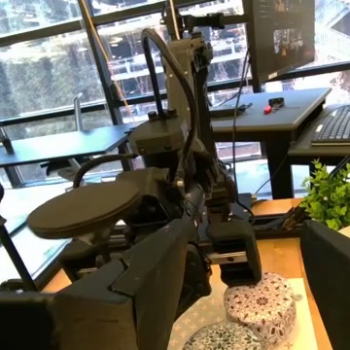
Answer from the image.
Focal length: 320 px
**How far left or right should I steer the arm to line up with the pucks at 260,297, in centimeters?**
It's 3.1 centimeters to the right.

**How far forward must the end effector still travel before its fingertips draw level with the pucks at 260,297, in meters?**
Around 0.130 meters forward.

